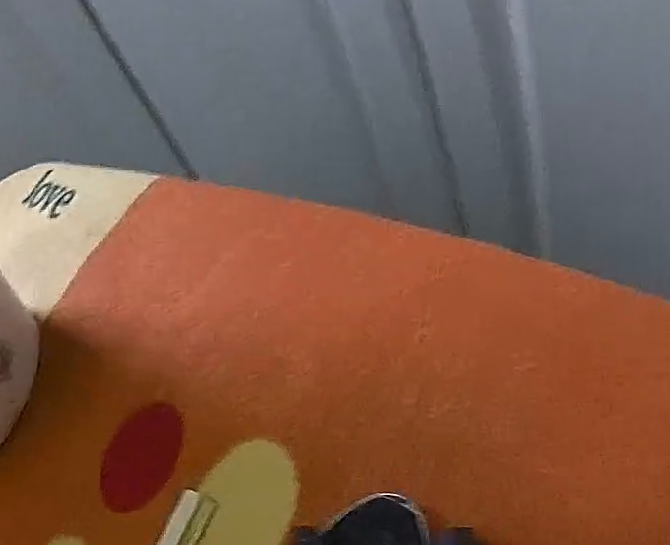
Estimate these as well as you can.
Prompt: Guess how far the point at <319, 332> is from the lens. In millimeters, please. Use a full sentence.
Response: In this image, the depth of the point at <319, 332> is roughly 175 mm.

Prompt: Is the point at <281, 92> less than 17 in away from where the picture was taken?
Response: No.

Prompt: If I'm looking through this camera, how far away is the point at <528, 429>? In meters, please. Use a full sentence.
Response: The point at <528, 429> sits 0.135 m from the camera.

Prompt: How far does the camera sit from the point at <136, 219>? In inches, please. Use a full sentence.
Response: The point at <136, 219> sits 9.8 in from the camera.

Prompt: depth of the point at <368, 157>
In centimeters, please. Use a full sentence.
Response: The point at <368, 157> is at a depth of 63.6 cm.

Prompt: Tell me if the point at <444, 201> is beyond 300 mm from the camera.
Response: Yes.

